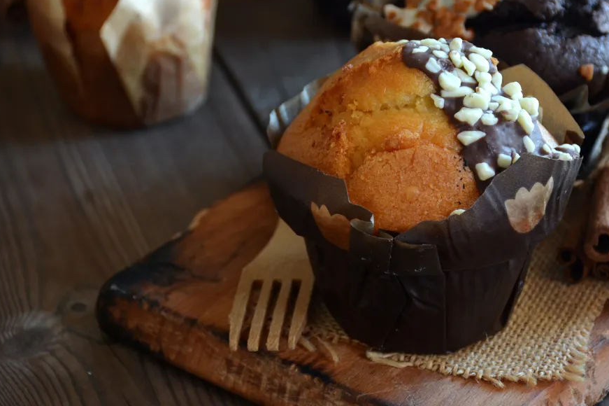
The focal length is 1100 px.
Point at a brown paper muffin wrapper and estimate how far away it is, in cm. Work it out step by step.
Position in the image: (426, 256)
Edge pixels: (311, 262), (560, 217)
Size in pixels = √((560 - 311)² + (262 - 217)²) = 253 px
True size ≈ 6.2 cm
Depth = focal length · true size / size in pixels = 1100 · 6.2 / 253 = 27.0 cm
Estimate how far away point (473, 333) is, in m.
0.287
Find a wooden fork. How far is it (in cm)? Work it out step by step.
Position in the image: (269, 272)
Edge pixels: (254, 351), (293, 232)
Size in pixels = √((293 - 254)² + (351 - 232)²) = 125 px
True size ≈ 3.5 cm
Depth = focal length · true size / size in pixels = 1100 · 3.5 / 125 = 30.8 cm
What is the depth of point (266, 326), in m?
0.294
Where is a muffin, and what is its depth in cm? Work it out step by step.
Position in the image: (422, 190)
Edge pixels: (400, 349), (442, 41)
Size in pixels = √((442 - 400)² + (349 - 41)²) = 311 px
True size ≈ 7.7 cm
Depth = focal length · true size / size in pixels = 1100 · 7.7 / 311 = 27.2 cm
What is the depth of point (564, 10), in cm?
32.3
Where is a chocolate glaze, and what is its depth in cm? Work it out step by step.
Position in the image: (495, 133)
Edge pixels: (405, 43), (545, 157)
Size in pixels = √((545 - 405)² + (157 - 43)²) = 181 px
True size ≈ 4.4 cm
Depth = focal length · true size / size in pixels = 1100 · 4.4 / 181 = 26.7 cm
